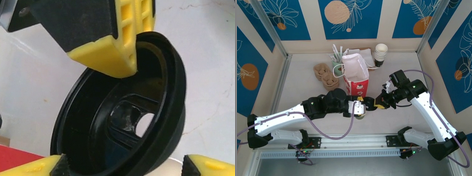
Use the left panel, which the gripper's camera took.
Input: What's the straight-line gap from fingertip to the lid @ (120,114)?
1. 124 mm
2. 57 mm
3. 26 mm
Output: 2
